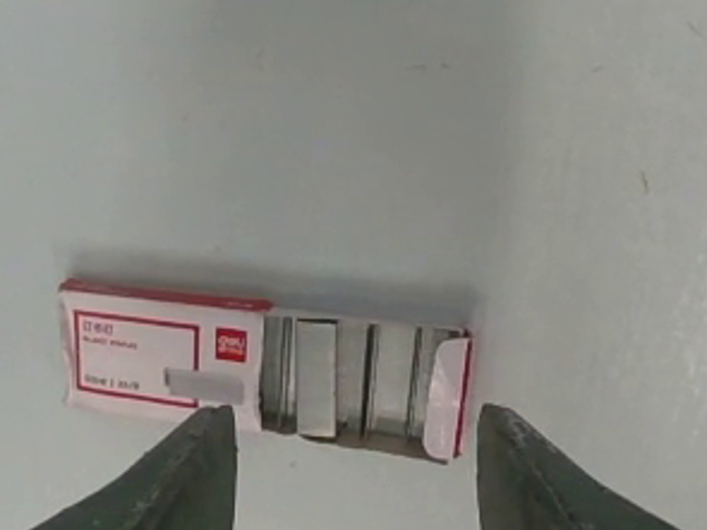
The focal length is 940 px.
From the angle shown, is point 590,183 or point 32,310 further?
point 32,310

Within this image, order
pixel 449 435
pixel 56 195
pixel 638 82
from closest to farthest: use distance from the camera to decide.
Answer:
pixel 638 82, pixel 449 435, pixel 56 195

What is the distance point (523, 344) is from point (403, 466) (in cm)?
5.4

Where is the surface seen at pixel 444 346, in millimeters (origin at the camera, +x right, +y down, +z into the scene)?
(26, 23, 265)

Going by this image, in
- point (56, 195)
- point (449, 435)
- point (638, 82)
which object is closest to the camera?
point (638, 82)

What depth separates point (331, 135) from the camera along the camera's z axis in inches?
10.68

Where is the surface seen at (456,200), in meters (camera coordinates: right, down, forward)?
(0.029, -0.018, 0.267)

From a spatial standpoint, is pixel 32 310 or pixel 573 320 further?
pixel 32 310

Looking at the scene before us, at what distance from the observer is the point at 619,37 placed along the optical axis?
9.78 inches

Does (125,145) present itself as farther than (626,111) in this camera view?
Yes

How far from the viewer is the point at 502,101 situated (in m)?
0.258

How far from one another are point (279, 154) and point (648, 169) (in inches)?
4.08

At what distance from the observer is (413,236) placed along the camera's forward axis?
27.2 cm

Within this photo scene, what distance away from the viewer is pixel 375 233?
0.274 meters

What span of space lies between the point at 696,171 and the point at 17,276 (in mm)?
209

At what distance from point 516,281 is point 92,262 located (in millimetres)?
132

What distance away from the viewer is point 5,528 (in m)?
0.325

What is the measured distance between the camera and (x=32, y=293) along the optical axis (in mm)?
304

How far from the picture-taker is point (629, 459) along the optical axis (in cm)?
27.0

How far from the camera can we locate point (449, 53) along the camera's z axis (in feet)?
0.850

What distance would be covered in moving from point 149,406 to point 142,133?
3.30 inches

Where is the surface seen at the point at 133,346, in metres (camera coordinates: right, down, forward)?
(-0.068, 0.025, 0.288)
